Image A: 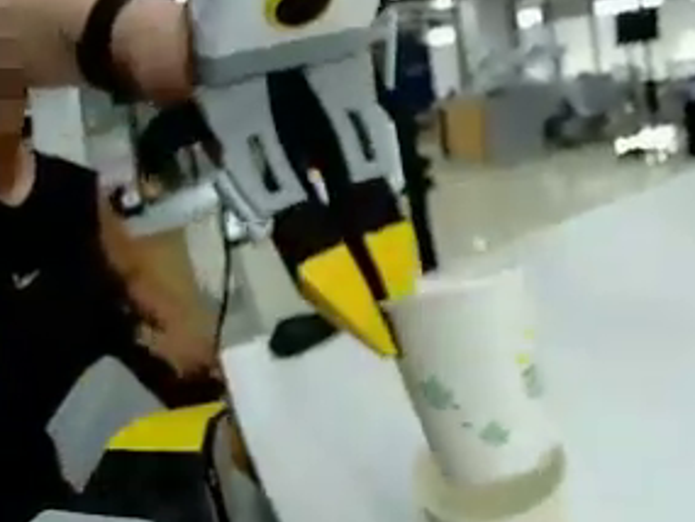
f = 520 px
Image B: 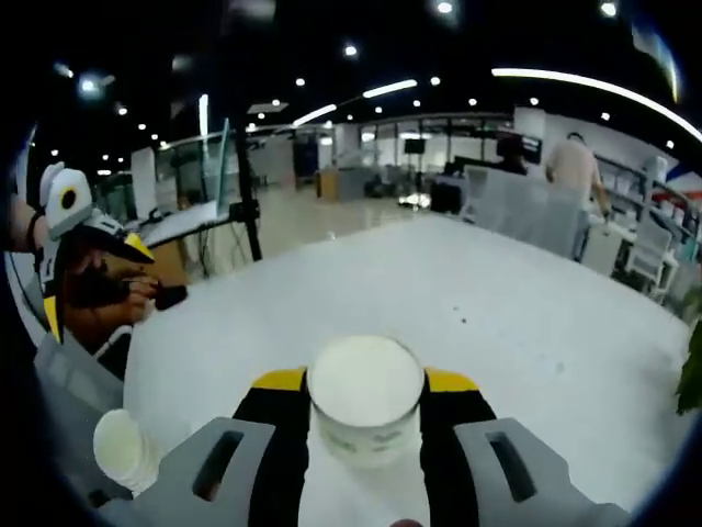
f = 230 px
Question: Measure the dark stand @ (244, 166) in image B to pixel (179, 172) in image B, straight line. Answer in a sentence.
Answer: Measured in 3D, the distance from the dark stand @ (244, 166) in image B to pixel (179, 172) in image B is 5729 mm.

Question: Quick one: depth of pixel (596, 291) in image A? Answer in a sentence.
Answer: The depth at pixel (596, 291) in image A is 592 mm.

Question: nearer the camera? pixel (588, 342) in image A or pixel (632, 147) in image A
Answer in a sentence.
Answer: In the comparison between pixel (588, 342) in image A and pixel (632, 147) in image A, the closer to the camera is pixel (588, 342) in image A.

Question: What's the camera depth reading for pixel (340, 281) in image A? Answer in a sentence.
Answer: The estimated depth of pixel (340, 281) in image A from the camera is 199 mm.

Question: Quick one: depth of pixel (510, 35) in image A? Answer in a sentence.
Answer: The picture puts pixel (510, 35) in image A at a depth of 5301 mm.

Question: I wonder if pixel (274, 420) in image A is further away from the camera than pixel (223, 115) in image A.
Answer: Yes

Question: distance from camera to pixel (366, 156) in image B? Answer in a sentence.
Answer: The estimated depth of pixel (366, 156) in image B from the camera is 5081 mm.

